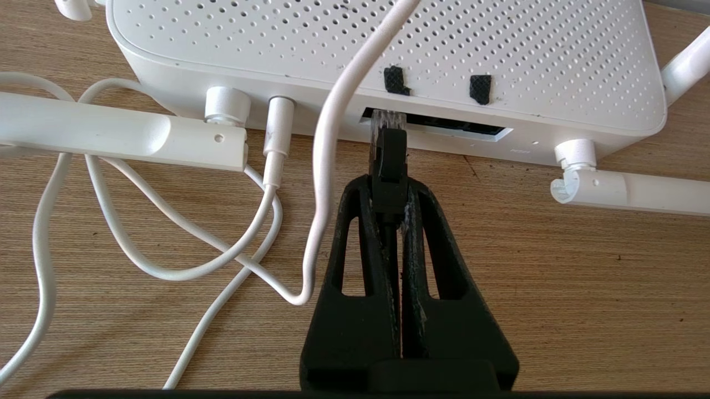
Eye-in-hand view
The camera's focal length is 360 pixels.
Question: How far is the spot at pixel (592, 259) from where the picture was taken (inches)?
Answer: About 7.6 inches

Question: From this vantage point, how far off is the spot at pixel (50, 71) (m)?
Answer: About 0.158 meters

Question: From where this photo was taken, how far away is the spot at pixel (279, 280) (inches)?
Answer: About 5.9 inches

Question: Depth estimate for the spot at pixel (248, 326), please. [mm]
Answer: About 147 millimeters

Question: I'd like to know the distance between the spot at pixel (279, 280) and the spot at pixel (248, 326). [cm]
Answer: About 2.2 centimeters

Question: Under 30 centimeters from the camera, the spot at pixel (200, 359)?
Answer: Yes

